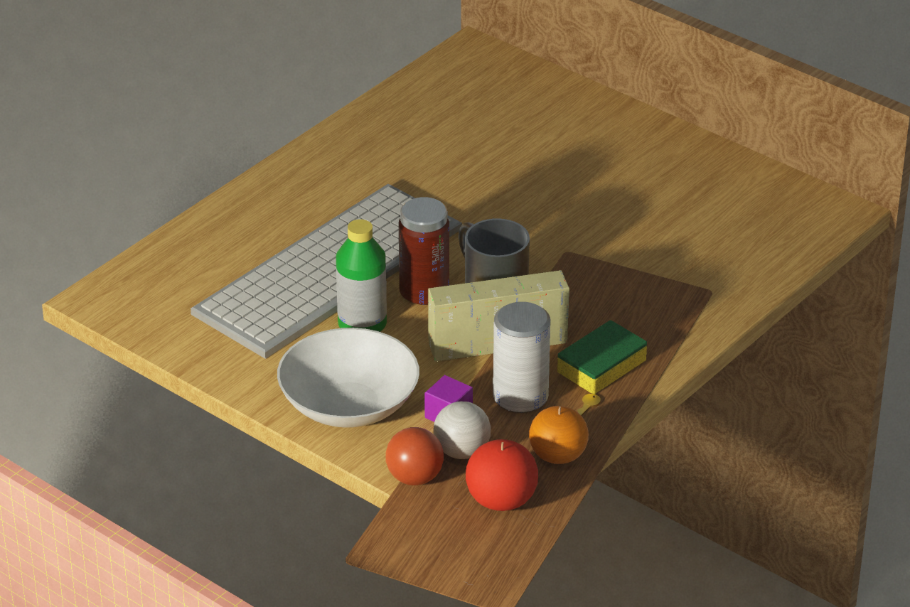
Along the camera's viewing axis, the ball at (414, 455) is 3.15 meters out.
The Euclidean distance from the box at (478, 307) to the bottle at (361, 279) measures 0.15 meters.
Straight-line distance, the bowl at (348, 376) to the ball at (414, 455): 0.23 meters.
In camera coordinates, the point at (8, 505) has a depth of 3.02 meters.
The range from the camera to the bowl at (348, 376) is 3.34 meters.
